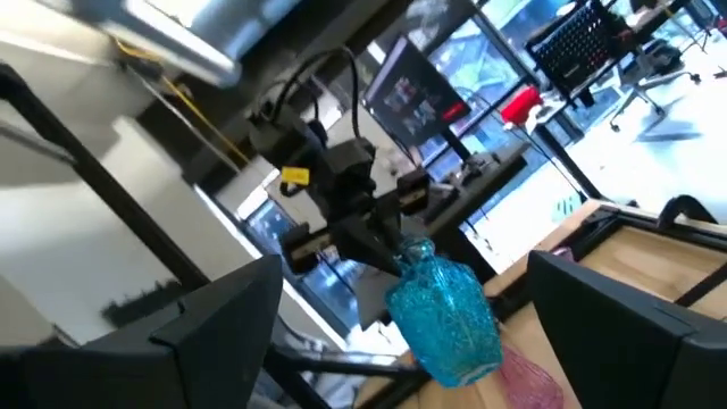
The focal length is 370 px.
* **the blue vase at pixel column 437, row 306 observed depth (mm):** 307
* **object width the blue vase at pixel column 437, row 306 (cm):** 8.2
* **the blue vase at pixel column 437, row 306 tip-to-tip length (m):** 0.130
